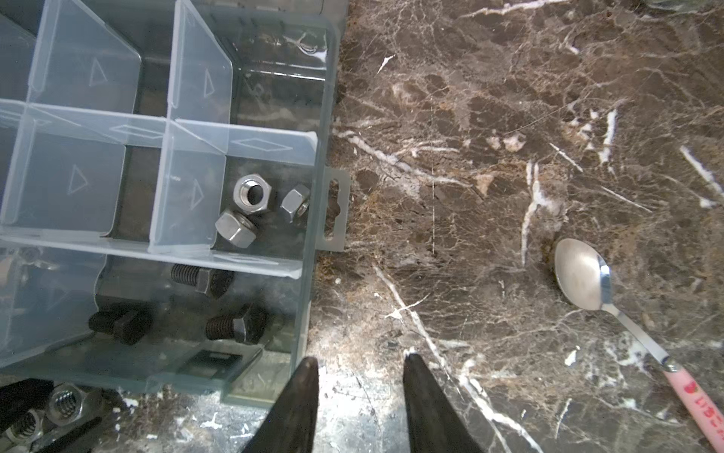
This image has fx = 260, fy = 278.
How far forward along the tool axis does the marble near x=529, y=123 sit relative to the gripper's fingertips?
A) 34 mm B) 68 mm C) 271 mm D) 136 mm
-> D
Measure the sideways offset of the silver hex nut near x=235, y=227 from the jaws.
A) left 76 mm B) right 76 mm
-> A
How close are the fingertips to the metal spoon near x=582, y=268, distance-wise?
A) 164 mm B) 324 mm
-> A
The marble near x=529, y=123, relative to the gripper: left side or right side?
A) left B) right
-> B
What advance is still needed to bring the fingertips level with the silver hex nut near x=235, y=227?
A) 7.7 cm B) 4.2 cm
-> A
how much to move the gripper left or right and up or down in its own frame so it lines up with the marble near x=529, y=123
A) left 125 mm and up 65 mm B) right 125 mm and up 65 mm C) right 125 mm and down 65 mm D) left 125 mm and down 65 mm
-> B
